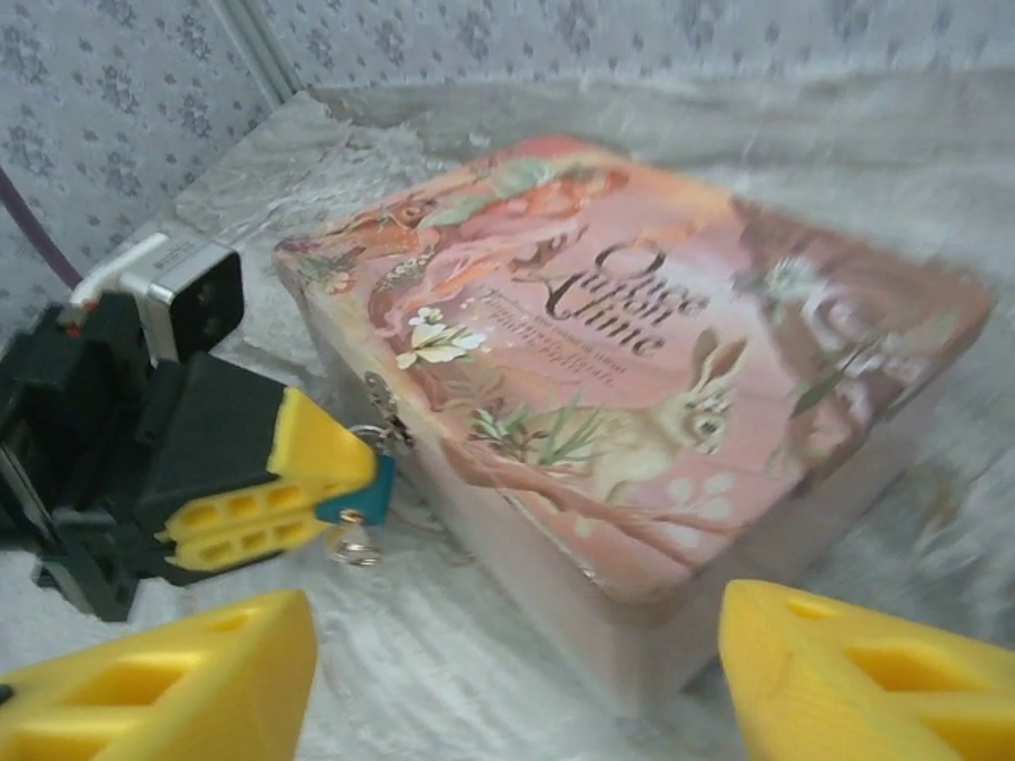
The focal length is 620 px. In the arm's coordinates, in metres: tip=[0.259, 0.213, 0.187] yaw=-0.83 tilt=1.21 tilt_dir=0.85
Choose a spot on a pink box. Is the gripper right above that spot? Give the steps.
Pink box: at (635, 365)
Where the gripper would land: below the picture
Offset right in the picture ≈ 0.024 m
Offset up in the picture ≈ 0.106 m
Picture right, in the arm's axes = (cos(yaw), sin(yaw)) = (cos(-0.83), sin(-0.83)) = (0.675, -0.738)
Picture up, in the arm's axes = (-sin(yaw), cos(yaw)) = (0.738, 0.675)
Move = offset right × picture right + offset up × picture up = 0.024 × (0.675, -0.738) + 0.106 × (0.738, 0.675) = (0.094, 0.054) m
New position = tip + move = (0.259, 0.213) + (0.094, 0.054) = (0.353, 0.267) m
Distance to move = √(0.094² + 0.054²) = 0.108 m
Lined up (within 0.02 m)? 0.108 ≥ 0.02, so no
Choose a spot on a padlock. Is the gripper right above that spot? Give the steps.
Padlock: at (363, 493)
Where the gripper would land: below the picture
Offset right in the picture ≈ -0.074 m
Offset up in the picture ≈ 0.080 m
Picture right, in the arm's axes = (cos(yaw), sin(yaw)) = (cos(-0.83), sin(-0.83)) = (0.675, -0.738)
Picture up, in the arm's axes = (-sin(yaw), cos(yaw)) = (0.738, 0.675)
Move = offset right × picture right + offset up × picture up = -0.074 × (0.675, -0.738) + 0.080 × (0.738, 0.675) = (0.009, 0.109) m
New position = tip + move = (0.259, 0.213) + (0.009, 0.109) = (0.268, 0.322) m
Distance to move = √(0.009² + 0.109²) = 0.109 m
Lined up (within 0.02 m)? 0.109 ≥ 0.02, so no
